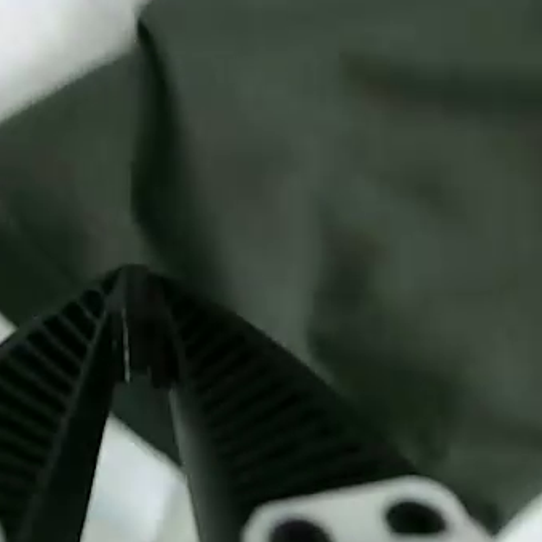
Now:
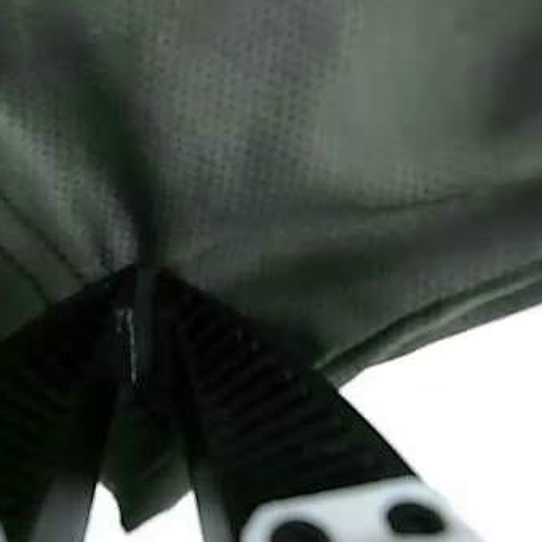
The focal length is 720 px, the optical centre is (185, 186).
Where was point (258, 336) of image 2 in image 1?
on the gripper
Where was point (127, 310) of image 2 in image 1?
on the gripper
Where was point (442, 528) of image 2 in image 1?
on the gripper
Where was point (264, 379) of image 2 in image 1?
on the gripper
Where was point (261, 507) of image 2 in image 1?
on the gripper
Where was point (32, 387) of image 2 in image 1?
on the gripper
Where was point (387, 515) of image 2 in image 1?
on the gripper
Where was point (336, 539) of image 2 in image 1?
on the gripper
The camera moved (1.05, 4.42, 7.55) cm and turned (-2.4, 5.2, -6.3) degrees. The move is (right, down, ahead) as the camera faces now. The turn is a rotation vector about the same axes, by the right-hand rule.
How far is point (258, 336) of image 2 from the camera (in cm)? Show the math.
Same point in image 1: it moves with the camera, so can't triangulate
Depth ≈ 11.0 cm
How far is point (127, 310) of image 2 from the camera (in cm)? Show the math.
Same point in image 1: it moves with the camera, so can't triangulate
Depth ≈ 11.7 cm
